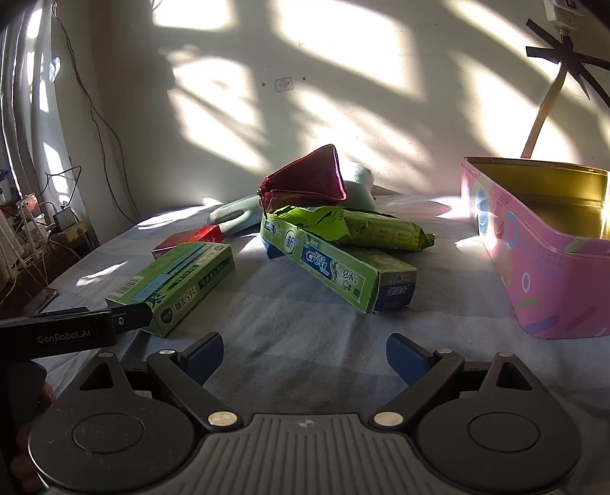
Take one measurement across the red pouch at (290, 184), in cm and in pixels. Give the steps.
True size ≈ 7.0 cm
Endpoints: (258, 192), (340, 172)
Size in pixels = √((340 − 258)² + (192 − 172)²) = 84 px
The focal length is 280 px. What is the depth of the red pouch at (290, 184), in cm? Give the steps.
Distance = focal length × true size ÷ size in pixels = 280 × 7.0 ÷ 84 = 23.3 cm
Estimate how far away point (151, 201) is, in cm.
66.5
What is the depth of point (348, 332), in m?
0.182
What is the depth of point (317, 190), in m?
0.228
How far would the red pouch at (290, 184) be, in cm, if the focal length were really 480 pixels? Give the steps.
Distance = focal length × true size ÷ size in pixels = 480 × 7.0 ÷ 84 = 40.0 cm
